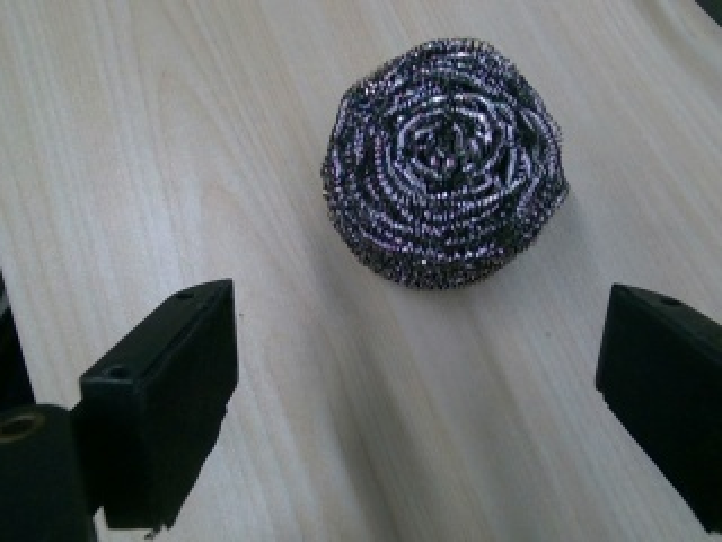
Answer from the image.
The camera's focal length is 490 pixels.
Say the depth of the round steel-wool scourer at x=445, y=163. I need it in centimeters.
Depth: 10.9cm.
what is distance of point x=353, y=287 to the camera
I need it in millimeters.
146mm or so.
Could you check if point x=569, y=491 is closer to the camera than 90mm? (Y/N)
N
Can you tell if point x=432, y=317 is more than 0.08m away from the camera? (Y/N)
Y
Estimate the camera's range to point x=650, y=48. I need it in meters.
I'd say 0.155m.
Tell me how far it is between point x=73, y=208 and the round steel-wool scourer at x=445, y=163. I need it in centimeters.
Somewhere around 11.9cm.
